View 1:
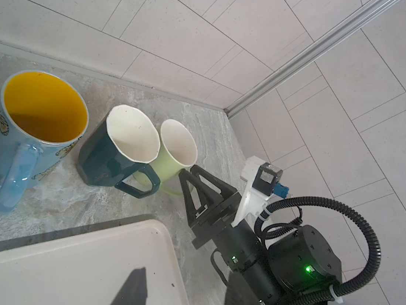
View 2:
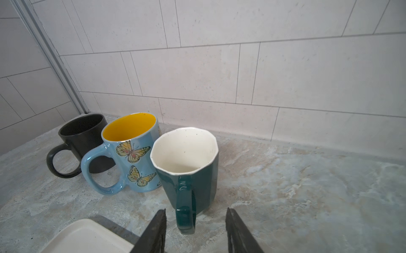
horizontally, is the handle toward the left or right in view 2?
left

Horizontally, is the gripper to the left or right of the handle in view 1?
right

